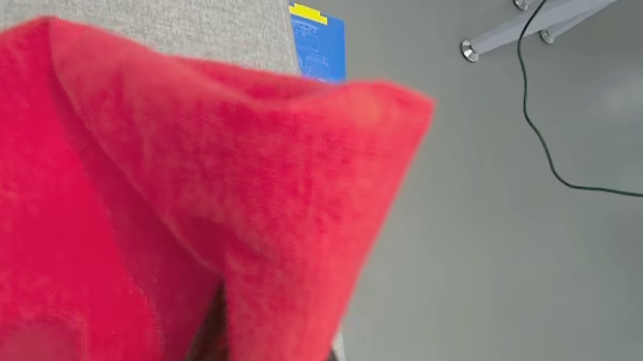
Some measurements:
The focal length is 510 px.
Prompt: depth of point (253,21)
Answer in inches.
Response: About 10 inches.

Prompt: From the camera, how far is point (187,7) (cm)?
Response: About 23 centimeters.

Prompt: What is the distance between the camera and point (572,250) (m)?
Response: About 1.08 meters.

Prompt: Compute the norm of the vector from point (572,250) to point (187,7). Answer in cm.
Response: About 103 centimeters.

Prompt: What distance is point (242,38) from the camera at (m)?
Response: About 0.25 meters.

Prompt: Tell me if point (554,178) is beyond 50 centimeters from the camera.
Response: Yes.

